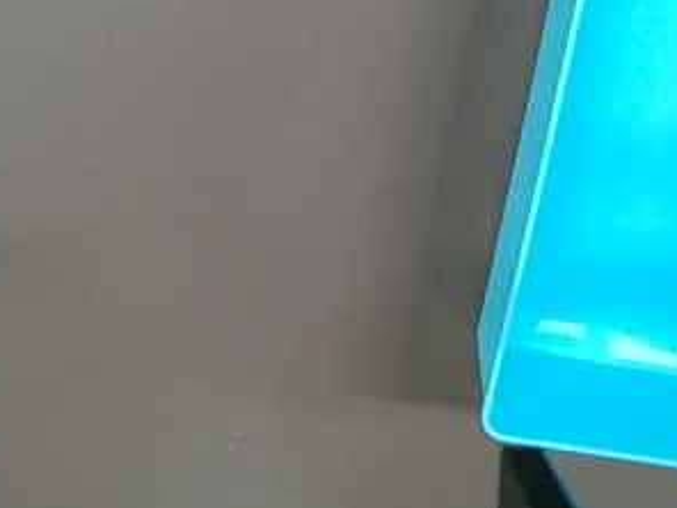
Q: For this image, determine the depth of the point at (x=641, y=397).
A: 57.6 cm.
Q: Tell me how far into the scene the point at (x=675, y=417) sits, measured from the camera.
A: 55.9 cm.
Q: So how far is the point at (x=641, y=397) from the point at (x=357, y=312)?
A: 18.6 cm.
